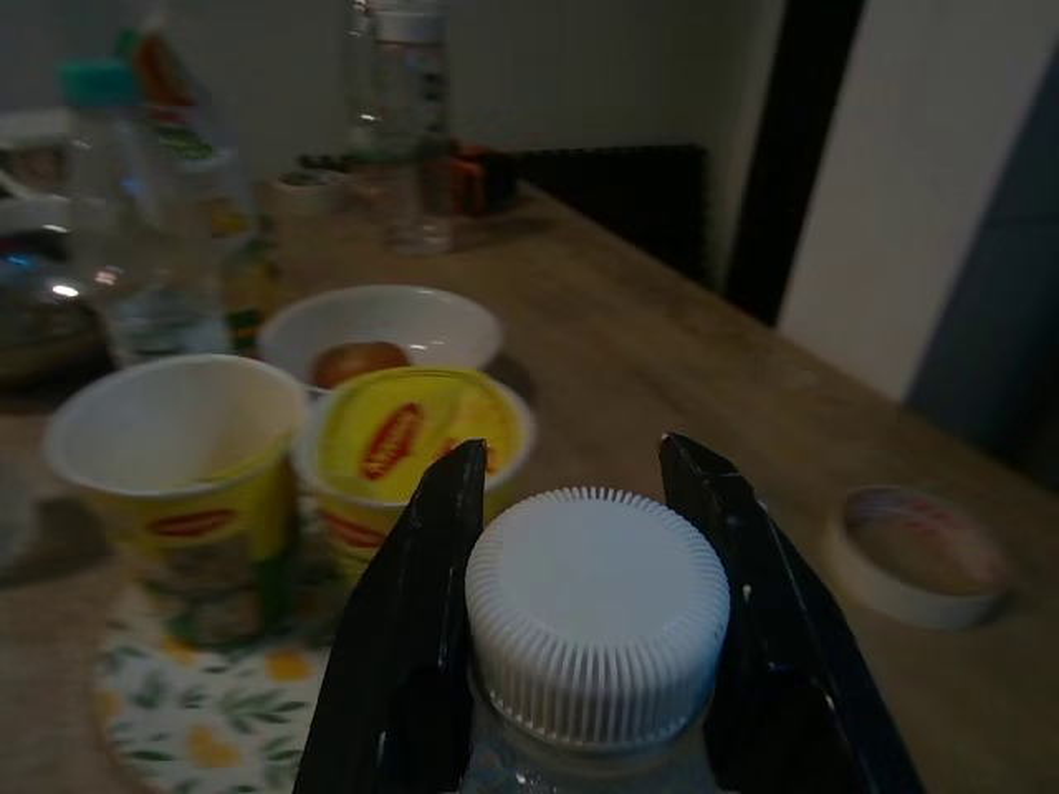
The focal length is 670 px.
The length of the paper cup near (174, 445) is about 11.6 centimeters.
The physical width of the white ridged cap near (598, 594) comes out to 2.6 centimeters.
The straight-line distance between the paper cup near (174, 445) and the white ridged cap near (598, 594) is 27.6 centimeters.
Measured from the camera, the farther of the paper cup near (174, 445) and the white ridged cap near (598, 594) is the paper cup.
